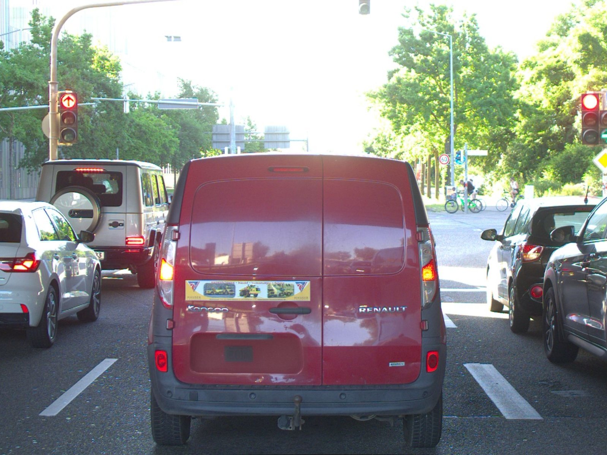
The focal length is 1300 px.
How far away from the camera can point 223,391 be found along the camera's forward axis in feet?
23.8

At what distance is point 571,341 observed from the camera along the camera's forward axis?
11.1 metres

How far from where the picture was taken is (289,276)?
7.29 m

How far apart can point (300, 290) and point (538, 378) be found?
4.30m

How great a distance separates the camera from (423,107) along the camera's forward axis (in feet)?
259

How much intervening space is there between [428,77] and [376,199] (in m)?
68.6

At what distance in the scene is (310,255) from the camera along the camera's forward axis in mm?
7276

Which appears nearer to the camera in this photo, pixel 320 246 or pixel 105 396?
pixel 320 246

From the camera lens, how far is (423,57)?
249ft

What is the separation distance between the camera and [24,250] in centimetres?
1213

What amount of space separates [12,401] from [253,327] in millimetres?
3060

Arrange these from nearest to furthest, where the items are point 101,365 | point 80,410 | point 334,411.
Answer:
1. point 334,411
2. point 80,410
3. point 101,365

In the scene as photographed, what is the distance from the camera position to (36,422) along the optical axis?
8.75 m

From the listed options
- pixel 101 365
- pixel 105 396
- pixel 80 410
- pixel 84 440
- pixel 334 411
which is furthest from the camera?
pixel 101 365

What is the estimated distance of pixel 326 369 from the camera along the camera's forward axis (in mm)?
7283

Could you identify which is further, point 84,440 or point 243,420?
point 84,440

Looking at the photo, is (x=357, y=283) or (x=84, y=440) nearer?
(x=357, y=283)

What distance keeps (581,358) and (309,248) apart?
197 inches

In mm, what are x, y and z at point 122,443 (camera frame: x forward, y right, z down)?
(8040, -1117, 1326)

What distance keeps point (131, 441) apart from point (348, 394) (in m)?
1.63

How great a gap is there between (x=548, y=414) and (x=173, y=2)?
2098 cm

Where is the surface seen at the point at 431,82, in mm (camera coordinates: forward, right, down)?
(75050, 7436, -8334)

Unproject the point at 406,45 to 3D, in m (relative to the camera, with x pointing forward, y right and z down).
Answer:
(78.09, 6.23, -10.89)
